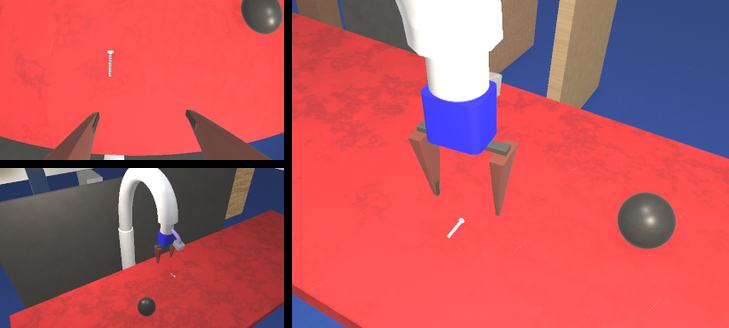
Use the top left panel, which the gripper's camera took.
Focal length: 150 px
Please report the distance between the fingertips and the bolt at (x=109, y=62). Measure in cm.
Distance is 9.2 cm.
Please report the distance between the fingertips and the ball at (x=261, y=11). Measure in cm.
Distance is 19.6 cm.
